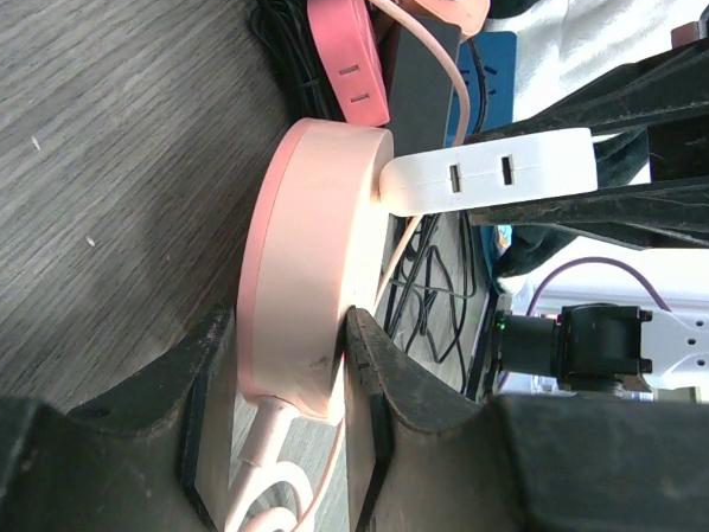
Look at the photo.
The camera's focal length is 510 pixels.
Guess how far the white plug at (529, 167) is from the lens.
It's about 13.0 cm away.
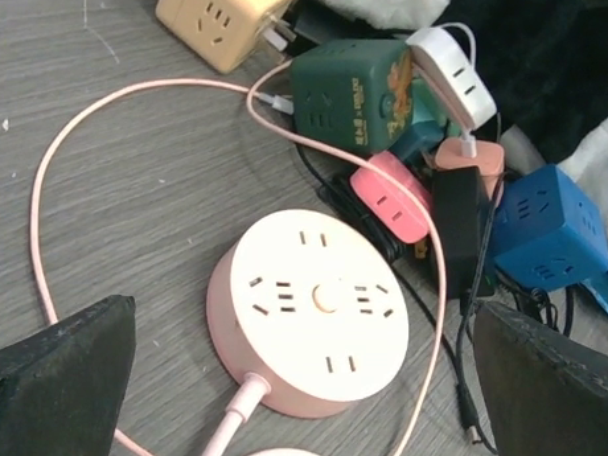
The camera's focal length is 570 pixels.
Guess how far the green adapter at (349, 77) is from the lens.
It's about 31.8 cm away.
